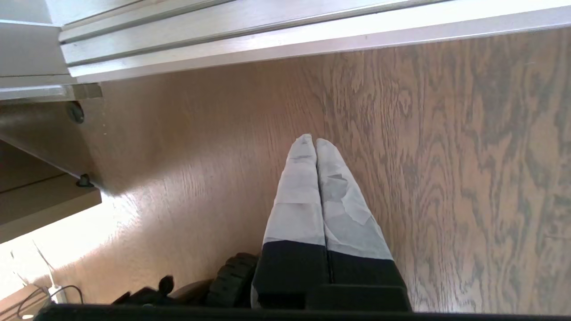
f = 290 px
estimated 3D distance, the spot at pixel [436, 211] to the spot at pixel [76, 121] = 33 in.
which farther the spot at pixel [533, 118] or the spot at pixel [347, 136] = The spot at pixel [347, 136].
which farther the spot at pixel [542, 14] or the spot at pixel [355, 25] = The spot at pixel [355, 25].
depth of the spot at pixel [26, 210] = 26 in.
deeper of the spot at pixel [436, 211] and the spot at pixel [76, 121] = The spot at pixel [76, 121].
